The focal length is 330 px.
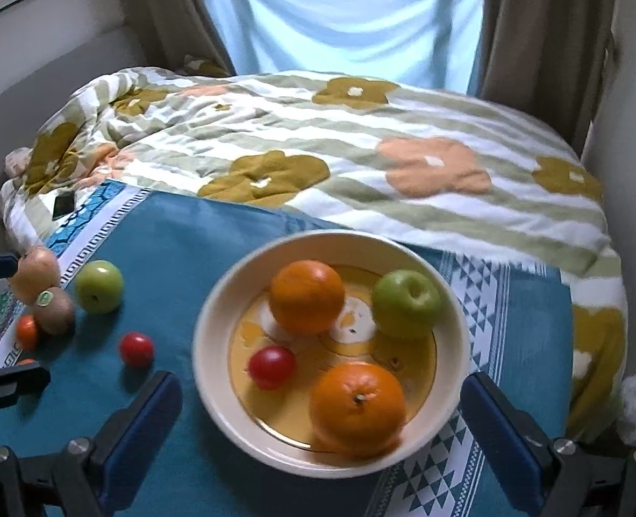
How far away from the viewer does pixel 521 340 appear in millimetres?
239

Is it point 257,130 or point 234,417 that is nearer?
point 234,417

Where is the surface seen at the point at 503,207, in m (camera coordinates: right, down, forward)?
(0.402, -0.117, 0.632)

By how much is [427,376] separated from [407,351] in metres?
0.027

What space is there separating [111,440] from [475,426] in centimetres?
11.0

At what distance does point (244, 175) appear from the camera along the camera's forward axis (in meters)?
0.768

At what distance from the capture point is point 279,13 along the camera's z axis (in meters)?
1.234

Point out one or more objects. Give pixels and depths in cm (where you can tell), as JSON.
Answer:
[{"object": "pale reddish apple", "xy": [35, 270]}, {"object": "little red fruit", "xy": [272, 367], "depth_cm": 21.6}, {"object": "flowery duvet", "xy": [372, 156], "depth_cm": 75.9}, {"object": "cream bowl", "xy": [211, 388], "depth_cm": 20.4}, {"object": "brown kiwi", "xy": [56, 311], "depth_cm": 25.6}, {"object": "green apple", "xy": [406, 303], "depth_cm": 21.8}]

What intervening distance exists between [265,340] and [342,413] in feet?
0.345

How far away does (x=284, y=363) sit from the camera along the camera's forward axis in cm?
22.1

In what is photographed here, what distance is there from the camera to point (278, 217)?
0.361 m

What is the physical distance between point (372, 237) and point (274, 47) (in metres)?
1.520

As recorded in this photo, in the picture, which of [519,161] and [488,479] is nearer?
[488,479]

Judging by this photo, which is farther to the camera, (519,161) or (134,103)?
(134,103)

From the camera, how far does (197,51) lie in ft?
4.670

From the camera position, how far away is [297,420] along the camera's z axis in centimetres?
21.1

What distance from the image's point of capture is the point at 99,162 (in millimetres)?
908

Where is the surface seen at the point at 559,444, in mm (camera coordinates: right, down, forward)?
(63, 47, 58)
